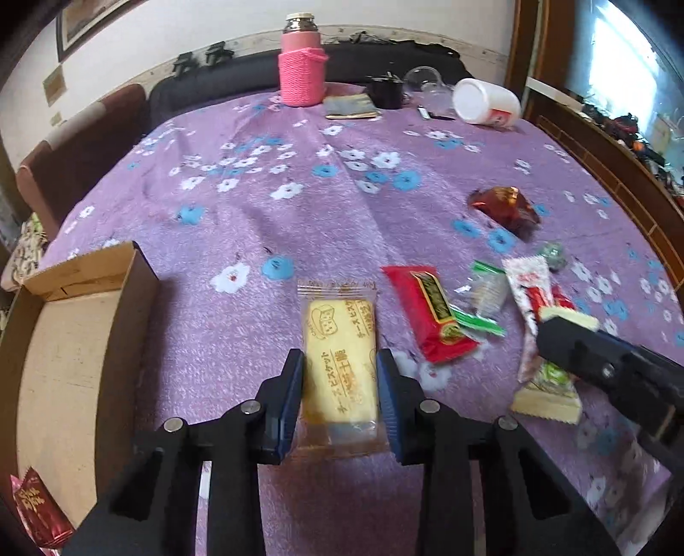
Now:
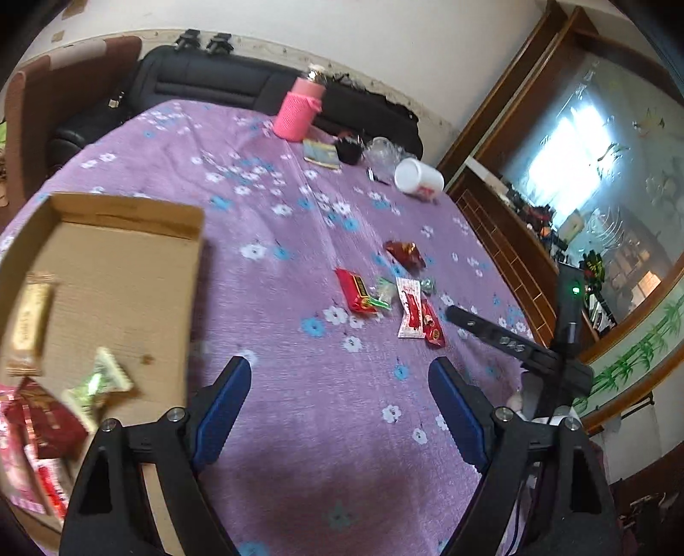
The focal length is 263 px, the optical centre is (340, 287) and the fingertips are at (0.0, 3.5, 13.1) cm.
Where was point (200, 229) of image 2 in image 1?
[127, 274]
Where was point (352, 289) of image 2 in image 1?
[419, 307]
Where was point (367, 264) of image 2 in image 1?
[446, 242]
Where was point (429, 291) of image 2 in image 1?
[557, 265]
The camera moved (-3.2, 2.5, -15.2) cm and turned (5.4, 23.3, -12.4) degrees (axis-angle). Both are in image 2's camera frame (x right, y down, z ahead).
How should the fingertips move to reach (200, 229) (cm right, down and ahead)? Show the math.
Same point in image 1: (127, 274)
Lens distortion: too large to triangulate
Depth by eye ≈ 21.5 cm
Right of the camera ≈ -13.0 cm
Down from the camera ≈ -5.4 cm
Offset = (right, down, depth) - fingertips = (-13.0, -5.4, 21.5) - (0.0, 3.5, 13.1) = (-13.0, -8.9, 8.4) cm
Would closing now pinch that exact spot? no
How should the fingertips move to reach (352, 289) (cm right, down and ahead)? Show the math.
Same point in image 1: (419, 307)
Lens distortion: small
With the camera's turn undone = (419, 307) rotated by (-5.4, -23.3, 12.4) degrees = (302, 336)
Shift in x = 302 - 352 = -50 px
Pixels from centre = 302 - 340 = -38 px
Depth = (focal length · move right - pixels from centre · move ahead) / shift = (263 · (-3.2) - (-38) · (-15.2)) / (-50) = (-841.6 - 577.6) / (-50) = -1419.2 / (-50) = 28.4 cm
Right of the camera = (x - centre x) · depth / focal length = (352 - 340) · 28.4 / 263 = 1.3 cm
Down from the camera = (y - centre y) · depth / focal length = (289 - 287) · 28.4 / 263 = 0.2 cm
Offset = (right, down, depth) - fingertips = (1.3, 0.2, 28.4) - (0.0, 3.5, 13.1) = (1.3, -3.3, 15.3) cm
Would closing now pinch that exact spot? no
